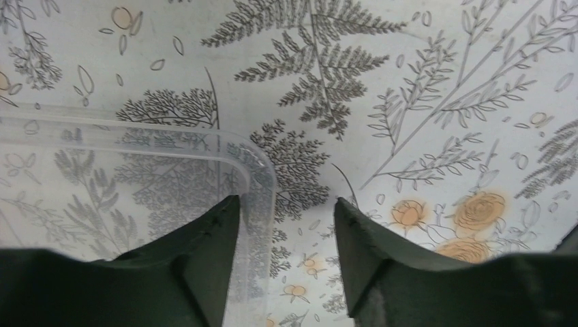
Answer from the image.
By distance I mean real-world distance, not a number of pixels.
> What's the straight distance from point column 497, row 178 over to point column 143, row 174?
Just about 18.1 cm.
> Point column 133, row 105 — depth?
Around 12.7 cm.
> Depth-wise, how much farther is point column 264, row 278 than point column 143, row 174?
The gap is 4.7 cm.
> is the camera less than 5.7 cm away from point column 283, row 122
no
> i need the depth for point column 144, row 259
About 7.0 cm.
